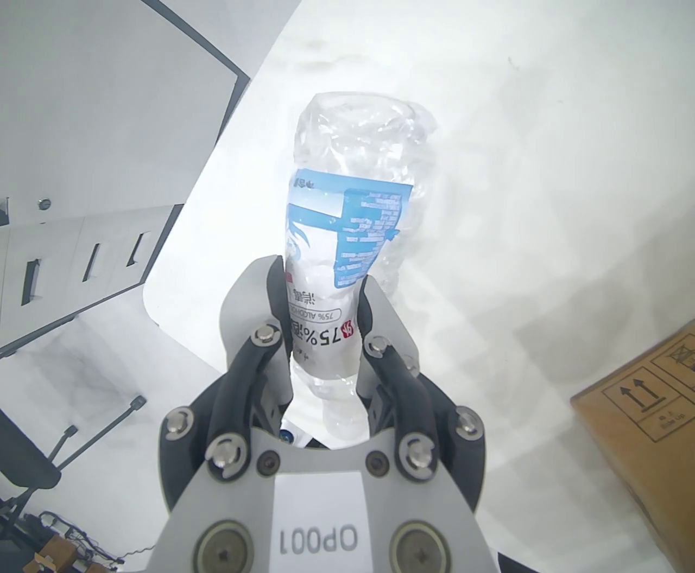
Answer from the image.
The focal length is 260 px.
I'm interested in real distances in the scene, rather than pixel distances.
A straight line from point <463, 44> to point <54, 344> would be one hundred seventy-four centimetres long.
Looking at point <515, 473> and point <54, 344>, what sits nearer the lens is point <515, 473>.
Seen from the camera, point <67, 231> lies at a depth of forty-eight centimetres.
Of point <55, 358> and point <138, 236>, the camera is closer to point <138, 236>.
